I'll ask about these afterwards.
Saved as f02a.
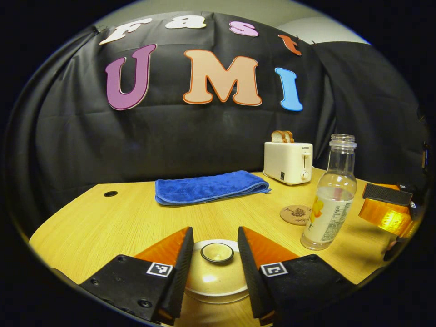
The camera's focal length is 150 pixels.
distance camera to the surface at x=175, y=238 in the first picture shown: 0.11 metres
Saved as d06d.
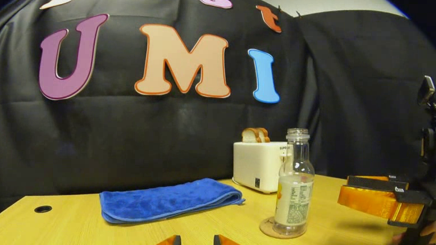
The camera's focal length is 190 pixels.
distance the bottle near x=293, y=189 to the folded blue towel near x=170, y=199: 0.27 metres
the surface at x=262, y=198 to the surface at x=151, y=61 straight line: 0.57 metres
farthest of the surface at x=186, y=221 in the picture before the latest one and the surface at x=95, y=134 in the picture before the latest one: The surface at x=95, y=134 in the picture before the latest one
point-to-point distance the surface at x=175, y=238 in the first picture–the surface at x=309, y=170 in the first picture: 0.48 metres
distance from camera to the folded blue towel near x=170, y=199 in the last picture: 0.37 metres
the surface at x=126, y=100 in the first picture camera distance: 0.42 metres
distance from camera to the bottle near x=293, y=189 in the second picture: 0.24 metres
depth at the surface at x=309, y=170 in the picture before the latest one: 0.43 metres
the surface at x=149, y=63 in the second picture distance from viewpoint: 0.53 metres
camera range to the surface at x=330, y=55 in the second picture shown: 0.72 metres
